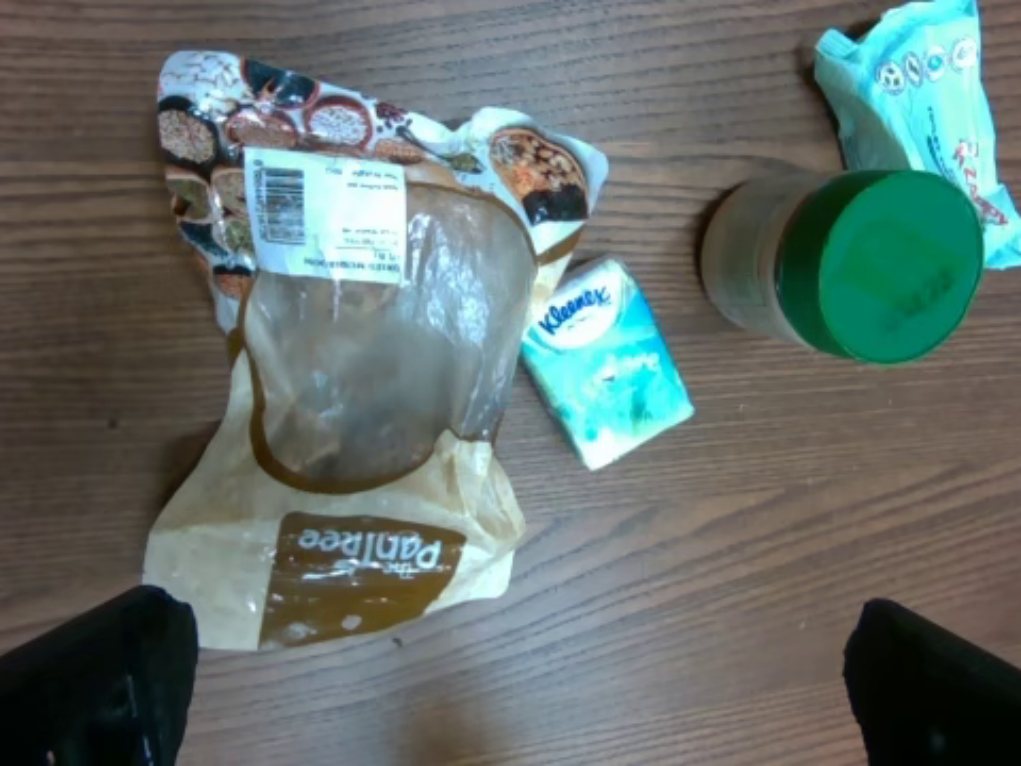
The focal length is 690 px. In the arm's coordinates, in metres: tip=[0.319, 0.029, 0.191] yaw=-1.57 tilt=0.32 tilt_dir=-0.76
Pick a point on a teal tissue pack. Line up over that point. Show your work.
Teal tissue pack: pixel (609, 388)
Spot straight below the gripper: (414, 379)
Offset right in the image ≈ 0.079 m
Offset up in the image ≈ -0.009 m
Image right, in the arm's axes = (cos(yaw), sin(yaw)) = (cos(-1.57), sin(-1.57)) = (0.001, -1.000)
Image up, in the arm's axes = (-sin(yaw), cos(yaw)) = (1.000, 0.001)
Move = offset right · image right + offset up · image up = 0.079 · (0.001, -1.000) + (-0.009) · (1.000, 0.001) = (-0.009, -0.079) m
Goal = tip + move = (0.319, 0.029) + (-0.009, -0.079) = (0.310, -0.050) m
Distance to move = √((-0.009)² + (-0.079)²) = 0.080 m
Lined up before the move (within 0.02 m)? 0.080 ≥ 0.02, so no
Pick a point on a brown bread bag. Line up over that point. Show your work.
Brown bread bag: pixel (364, 384)
Spot straight below the gripper: (414, 379)
Offset right in the image ≈ -0.017 m
Offset up in the image ≈ -0.003 m
Image right, in the arm's axes = (cos(yaw), sin(yaw)) = (cos(-1.57), sin(-1.57)) = (0.001, -1.000)
Image up, in the arm's axes = (-sin(yaw), cos(yaw)) = (1.000, 0.001)
Move = offset right · image right + offset up · image up = -0.017 · (0.001, -1.000) + (-0.003) · (1.000, 0.001) = (-0.003, 0.017) m
Goal = tip + move = (0.319, 0.029) + (-0.003, 0.017) = (0.316, 0.046) m
Distance to move = √((-0.003)² + 0.017²) = 0.017 m
Lined up before the move (within 0.02 m)? 0.017 < 0.02, so yes
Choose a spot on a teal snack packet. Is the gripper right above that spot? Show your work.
Teal snack packet: pixel (917, 96)
Spot straight below the gripper: (414, 379)
Offset right in the image ≈ 0.209 m
Offset up in the image ≈ 0.109 m
Image right, in the arm's axes = (cos(yaw), sin(yaw)) = (cos(-1.57), sin(-1.57)) = (0.001, -1.000)
Image up, in the arm's axes = (-sin(yaw), cos(yaw)) = (1.000, 0.001)
Move = offset right · image right + offset up · image up = 0.209 · (0.001, -1.000) + 0.109 · (1.000, 0.001) = (0.109, -0.209) m
Goal = tip + move = (0.319, 0.029) + (0.109, -0.209) = (0.428, -0.180) m
Distance to move = √(0.109² + (-0.209)²) = 0.236 m
Lined up (within 0.02 m)? 0.236 ≥ 0.02, so no
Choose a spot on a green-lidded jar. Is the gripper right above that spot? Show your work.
Green-lidded jar: pixel (862, 269)
Spot straight below the gripper: (414, 379)
Offset right in the image ≈ 0.146 m
Offset up in the image ≈ 0.042 m
Image right, in the arm's axes = (cos(yaw), sin(yaw)) = (cos(-1.57), sin(-1.57)) = (0.001, -1.000)
Image up, in the arm's axes = (-sin(yaw), cos(yaw)) = (1.000, 0.001)
Move = offset right · image right + offset up · image up = 0.146 · (0.001, -1.000) + 0.042 · (1.000, 0.001) = (0.042, -0.146) m
Goal = tip + move = (0.319, 0.029) + (0.042, -0.146) = (0.361, -0.117) m
Distance to move = √(0.042² + (-0.146)²) = 0.152 m
Lined up (within 0.02 m)? 0.152 ≥ 0.02, so no
